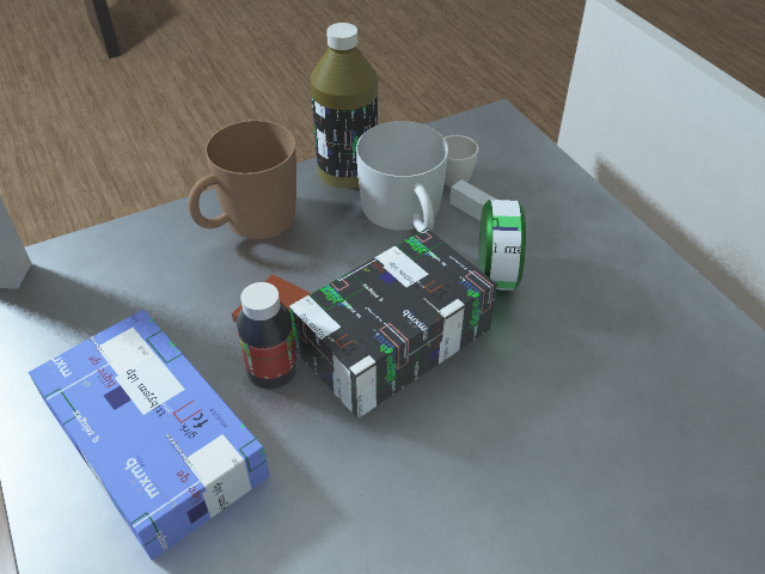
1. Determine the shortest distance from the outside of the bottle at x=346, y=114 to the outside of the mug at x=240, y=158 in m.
0.04 meters
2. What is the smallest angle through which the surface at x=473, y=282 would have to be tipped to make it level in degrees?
0 deg
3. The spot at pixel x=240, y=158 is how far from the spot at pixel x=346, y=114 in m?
0.12 meters
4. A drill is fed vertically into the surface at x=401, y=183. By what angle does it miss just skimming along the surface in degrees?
1 deg
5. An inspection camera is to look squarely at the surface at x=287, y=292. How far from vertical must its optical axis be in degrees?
0 deg
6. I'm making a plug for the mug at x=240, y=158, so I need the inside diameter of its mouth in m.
0.09 meters
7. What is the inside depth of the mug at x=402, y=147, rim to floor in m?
0.07 meters
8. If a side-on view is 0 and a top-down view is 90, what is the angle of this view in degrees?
47 deg
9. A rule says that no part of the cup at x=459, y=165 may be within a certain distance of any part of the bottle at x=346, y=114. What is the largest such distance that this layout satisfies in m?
0.06 meters
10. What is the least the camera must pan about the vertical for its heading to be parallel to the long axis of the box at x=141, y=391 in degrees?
41 deg
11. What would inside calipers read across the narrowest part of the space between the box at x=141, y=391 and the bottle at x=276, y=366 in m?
0.04 meters
